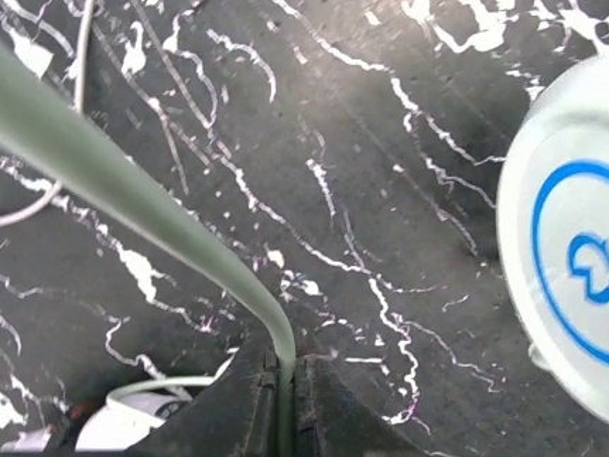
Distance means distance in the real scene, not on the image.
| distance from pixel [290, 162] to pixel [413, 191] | 5.7 centimeters |
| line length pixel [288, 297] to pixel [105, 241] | 9.4 centimeters |
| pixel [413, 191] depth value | 27.7 centimeters |
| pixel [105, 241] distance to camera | 29.9 centimeters |
